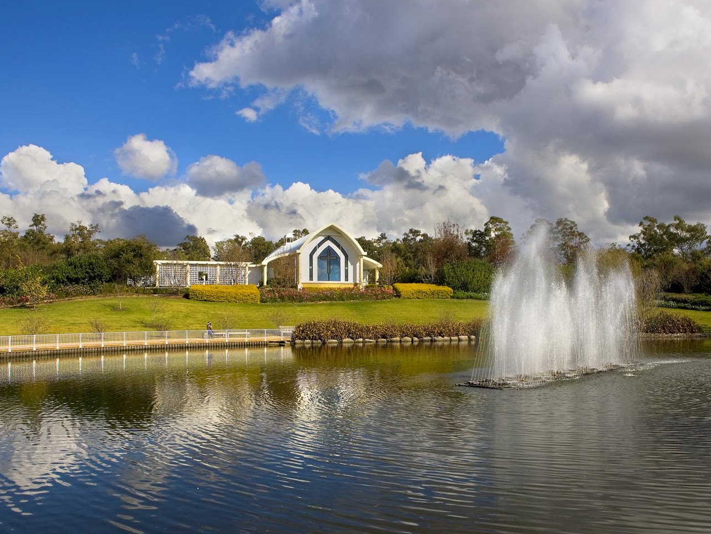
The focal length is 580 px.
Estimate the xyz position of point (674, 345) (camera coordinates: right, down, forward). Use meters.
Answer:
(20.02, 4.94, 35.42)

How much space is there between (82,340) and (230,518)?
28795 mm

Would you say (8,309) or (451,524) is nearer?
(451,524)

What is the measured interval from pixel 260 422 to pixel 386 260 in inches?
2324

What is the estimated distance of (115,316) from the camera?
4310cm

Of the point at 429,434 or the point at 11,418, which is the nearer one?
the point at 429,434

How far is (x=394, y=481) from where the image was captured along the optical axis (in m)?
9.27

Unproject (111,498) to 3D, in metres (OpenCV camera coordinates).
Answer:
(-3.74, 3.55, 9.03)

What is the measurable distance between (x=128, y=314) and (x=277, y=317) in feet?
35.9

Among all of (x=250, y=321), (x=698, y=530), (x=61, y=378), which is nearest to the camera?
(x=698, y=530)

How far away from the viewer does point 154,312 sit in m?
43.4

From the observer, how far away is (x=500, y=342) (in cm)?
2427

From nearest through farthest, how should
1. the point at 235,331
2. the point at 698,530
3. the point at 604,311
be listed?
the point at 698,530, the point at 604,311, the point at 235,331

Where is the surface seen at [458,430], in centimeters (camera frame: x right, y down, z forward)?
(227, 358, 1256)

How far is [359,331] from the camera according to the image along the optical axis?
128 ft

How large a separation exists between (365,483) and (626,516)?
3.86m

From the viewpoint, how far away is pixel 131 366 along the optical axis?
2659cm

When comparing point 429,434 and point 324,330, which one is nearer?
point 429,434

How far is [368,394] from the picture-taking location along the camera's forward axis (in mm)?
17723

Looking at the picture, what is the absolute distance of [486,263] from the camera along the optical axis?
6352 centimetres

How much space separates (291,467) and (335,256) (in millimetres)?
52167

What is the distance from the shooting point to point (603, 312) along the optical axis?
3005 cm

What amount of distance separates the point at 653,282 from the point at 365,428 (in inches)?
1595
